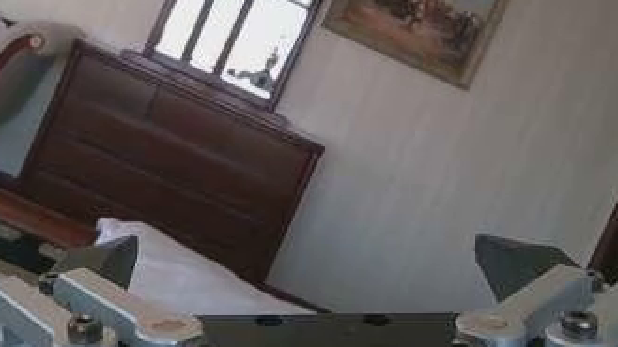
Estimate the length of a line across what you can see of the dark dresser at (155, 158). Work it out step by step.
Real size ≈ 113.2 cm
Endpoints: (48, 111), (290, 217)
Size in pixels = √((290 − 48)² + (217 − 111)²) = 264 px
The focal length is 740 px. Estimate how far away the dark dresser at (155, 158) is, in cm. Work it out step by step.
Depth = focal length × real size / size in pixels = 740 × 113.2 / 264 = 317.3 cm
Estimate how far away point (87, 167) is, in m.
3.156
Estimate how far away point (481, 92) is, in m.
3.722
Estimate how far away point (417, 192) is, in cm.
372.0
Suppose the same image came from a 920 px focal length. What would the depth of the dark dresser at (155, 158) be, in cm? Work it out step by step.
Depth = focal length × real size / size in pixels = 920 × 113.2 / 264 = 394.5 cm
